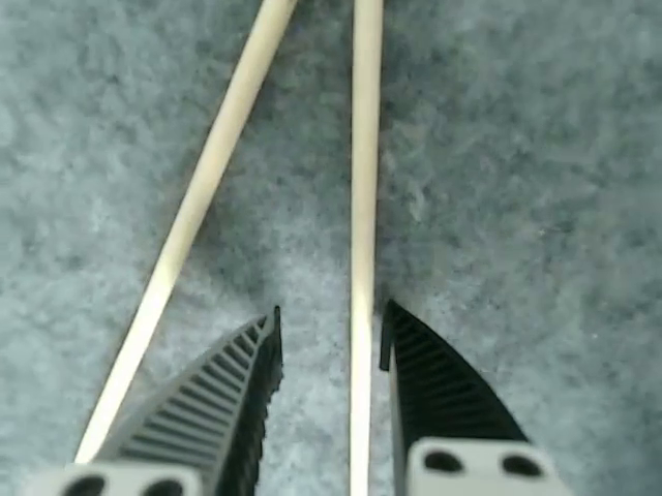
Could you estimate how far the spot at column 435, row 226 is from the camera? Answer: 13.4 cm
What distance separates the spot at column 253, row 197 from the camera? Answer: 13.3 cm
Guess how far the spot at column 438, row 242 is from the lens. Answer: 13.6 cm
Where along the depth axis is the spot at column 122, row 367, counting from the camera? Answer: 14.8 cm
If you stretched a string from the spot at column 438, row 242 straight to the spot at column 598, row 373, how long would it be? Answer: 6.9 cm
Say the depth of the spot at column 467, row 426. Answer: 8.5 cm
